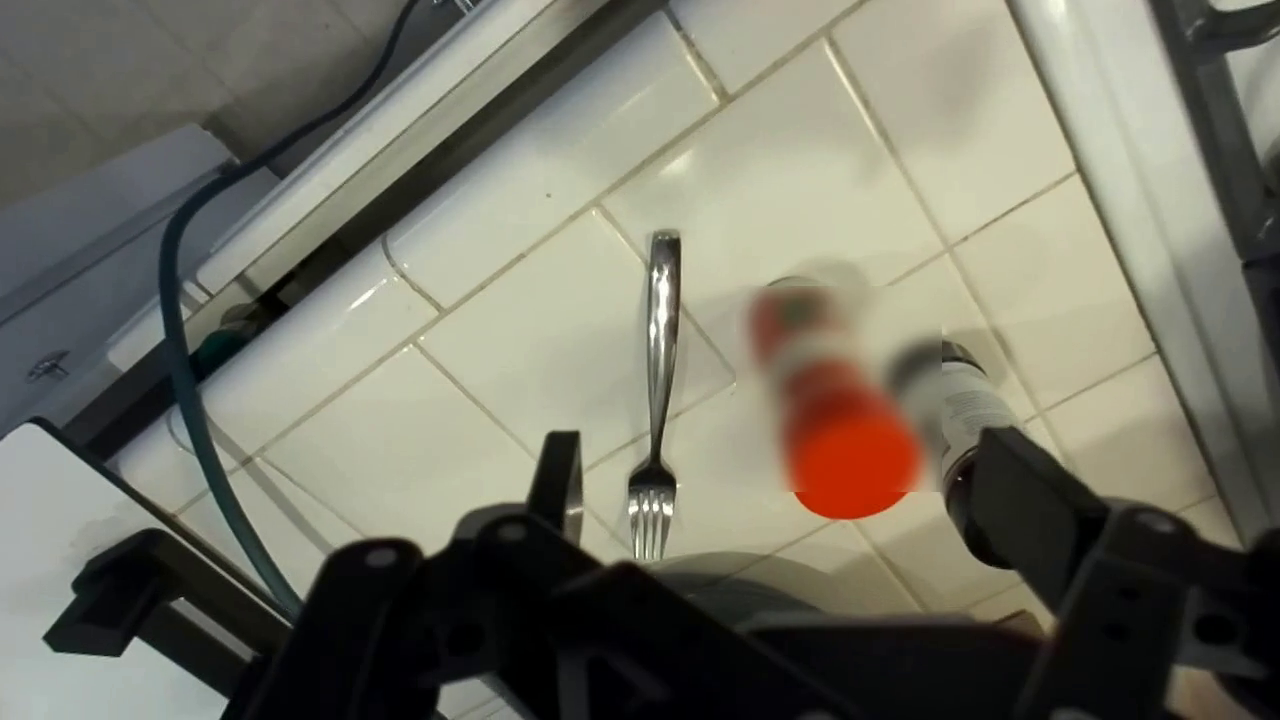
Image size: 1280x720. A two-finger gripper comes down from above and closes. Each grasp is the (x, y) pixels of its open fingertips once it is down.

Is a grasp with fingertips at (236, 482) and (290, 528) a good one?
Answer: No

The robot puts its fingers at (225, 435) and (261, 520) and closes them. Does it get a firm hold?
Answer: No

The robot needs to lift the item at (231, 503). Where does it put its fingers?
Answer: [[207, 503], [282, 454]]

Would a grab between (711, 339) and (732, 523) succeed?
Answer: No

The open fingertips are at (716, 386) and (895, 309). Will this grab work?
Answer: No

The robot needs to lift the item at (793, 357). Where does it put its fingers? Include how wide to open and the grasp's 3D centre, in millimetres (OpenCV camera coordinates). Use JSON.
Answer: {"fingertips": [[749, 452], [921, 386]], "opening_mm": 65, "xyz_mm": [67, 20, 264]}

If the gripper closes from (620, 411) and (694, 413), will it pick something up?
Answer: Yes

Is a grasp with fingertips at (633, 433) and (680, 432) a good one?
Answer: Yes

